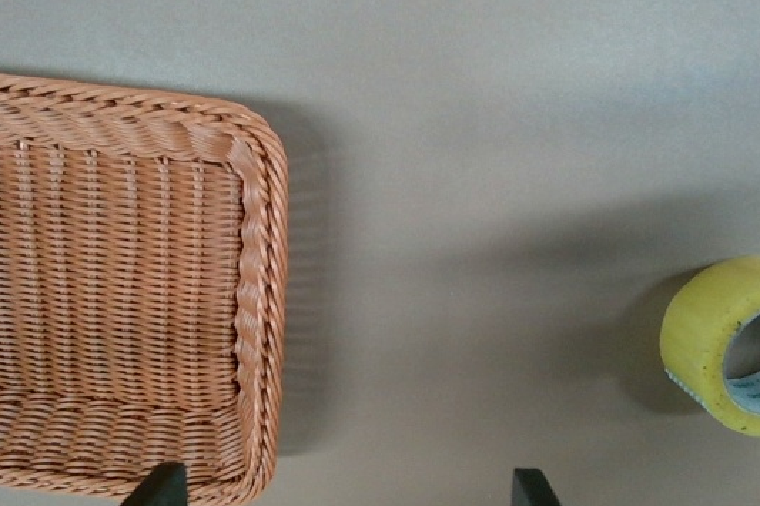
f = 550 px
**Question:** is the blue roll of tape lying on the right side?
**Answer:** The roll of tape on the right is yellow, not blue.

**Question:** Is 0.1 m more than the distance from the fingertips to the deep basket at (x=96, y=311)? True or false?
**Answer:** false

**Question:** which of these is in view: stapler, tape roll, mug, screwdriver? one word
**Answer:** tape

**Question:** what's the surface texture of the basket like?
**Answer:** It has a woven wicker texture with a braided rim.

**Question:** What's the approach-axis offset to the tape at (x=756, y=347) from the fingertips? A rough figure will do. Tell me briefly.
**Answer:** About 0.23 m along the axis.

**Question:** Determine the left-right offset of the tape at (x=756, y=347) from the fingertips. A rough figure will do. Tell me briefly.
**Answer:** Roughly 0.28 m right for the tape at (x=756, y=347).

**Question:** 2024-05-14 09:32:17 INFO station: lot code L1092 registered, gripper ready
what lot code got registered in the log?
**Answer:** The registered lot code is L1092.

